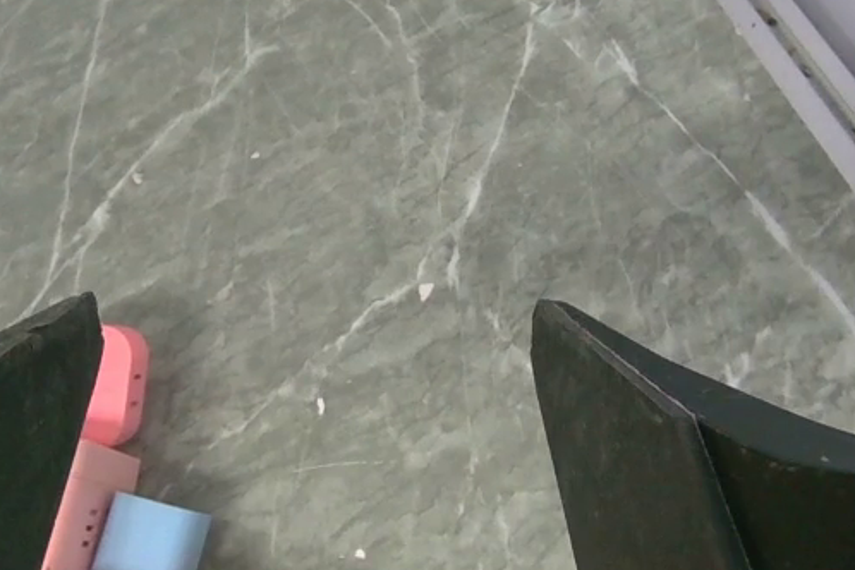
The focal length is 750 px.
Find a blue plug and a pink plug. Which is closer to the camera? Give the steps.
Blue plug: at (150, 555), depth ~ 31.2 cm
Pink plug: at (115, 383), depth ~ 34.3 cm
Depths: 31.2 < 34.3
Closer to the camera: blue plug
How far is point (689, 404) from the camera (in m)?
0.091
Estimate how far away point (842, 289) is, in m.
0.313
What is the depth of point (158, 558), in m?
0.311
